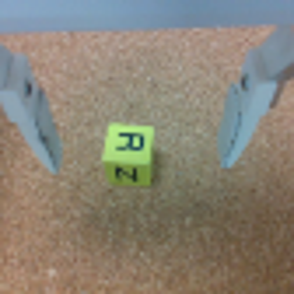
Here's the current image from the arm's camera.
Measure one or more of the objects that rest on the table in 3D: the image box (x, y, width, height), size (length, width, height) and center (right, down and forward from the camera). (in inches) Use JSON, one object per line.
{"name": "yellow-green letter cube", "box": [102, 122, 52, 64], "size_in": [2.4, 1.5, 1.4], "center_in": [-0.4, -0.1, 11.5]}

